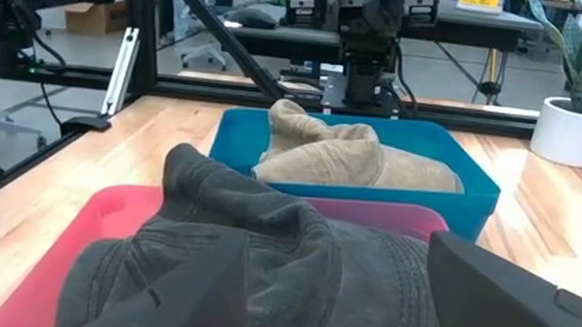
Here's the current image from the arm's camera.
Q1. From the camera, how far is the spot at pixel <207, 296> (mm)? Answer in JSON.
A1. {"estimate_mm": 72}

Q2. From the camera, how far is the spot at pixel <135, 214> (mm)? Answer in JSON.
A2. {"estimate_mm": 345}

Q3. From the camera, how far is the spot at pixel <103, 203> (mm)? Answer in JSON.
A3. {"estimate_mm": 336}

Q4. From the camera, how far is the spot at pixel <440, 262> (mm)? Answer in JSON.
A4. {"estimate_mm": 98}

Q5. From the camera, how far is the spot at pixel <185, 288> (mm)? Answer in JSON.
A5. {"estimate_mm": 74}

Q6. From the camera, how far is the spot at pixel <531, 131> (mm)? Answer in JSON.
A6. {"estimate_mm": 724}

